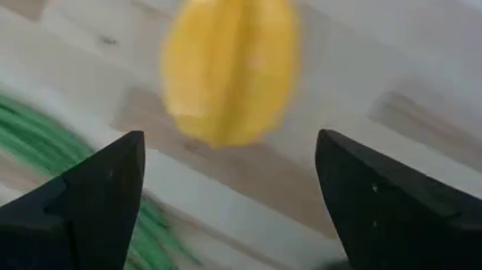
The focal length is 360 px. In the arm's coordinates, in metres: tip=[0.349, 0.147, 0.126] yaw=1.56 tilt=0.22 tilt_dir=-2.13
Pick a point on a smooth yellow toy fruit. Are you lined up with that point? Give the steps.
Smooth yellow toy fruit: pixel (229, 58)
Where the gripper would land: (248, 83)
Gap right in the picture ≈ -0.009 m
Gap up in the picture ≈ 0.013 m
Picture right, in the arm's axes = (cos(yaw), sin(yaw)) = (cos(1.56), sin(1.56)) = (0.011, 1.000)
Picture up, in the arm's axes = (-sin(yaw), cos(yaw)) = (-1.000, 0.011)
Move = gap right * picture right + gap up * picture up = -0.009 * (0.011, 1.000) + 0.013 * (-1.000, 0.011) = (-0.013, -0.009) m
New position = tip + move = (0.349, 0.147) + (-0.013, -0.009) = (0.336, 0.138) m
Distance to move = sqrt((-0.013)^2 + (-0.009)^2) = 0.016 m
Lined up (within 0.02 m)? 0.016 < 0.02, so yes
